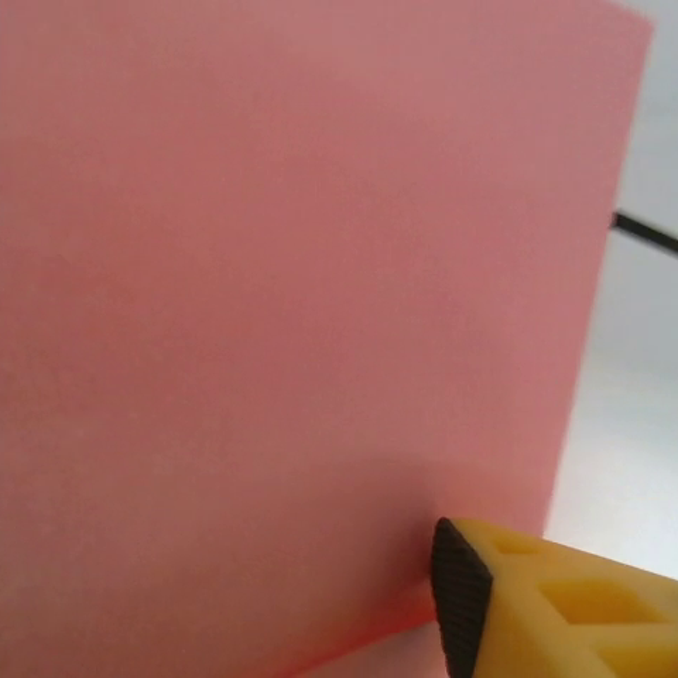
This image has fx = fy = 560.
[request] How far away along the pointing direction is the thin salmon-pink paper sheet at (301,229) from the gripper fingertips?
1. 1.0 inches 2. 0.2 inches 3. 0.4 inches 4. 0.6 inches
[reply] 1
